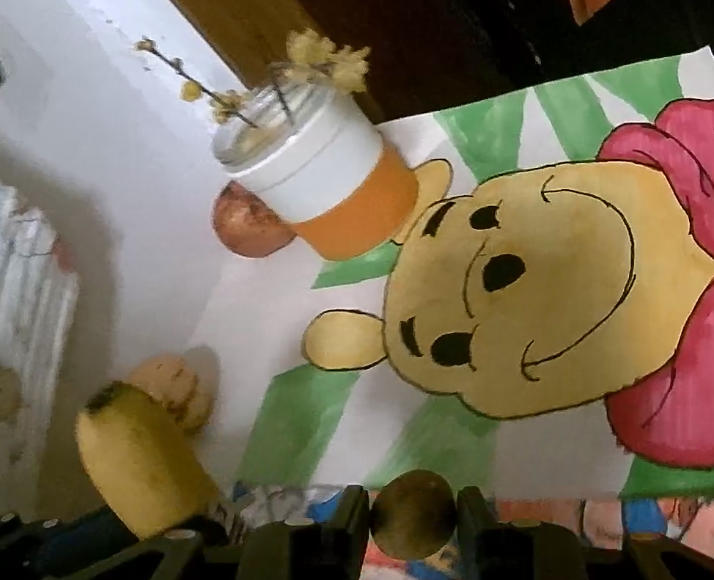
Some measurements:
| extra depth of the small round brownish fruit located at [413, 514] over point [255, 575] | 5.0 cm |
| point [685, 340] to the small round brownish fruit located at [413, 514] dist | 13.6 cm |
| deeper object, point [498, 189] vs point [85, 555] | Point [498, 189] |
| point [50, 213] distance to camera | 32.5 cm |
| more remote of point [509, 17] and point [685, 340] | Point [509, 17] |
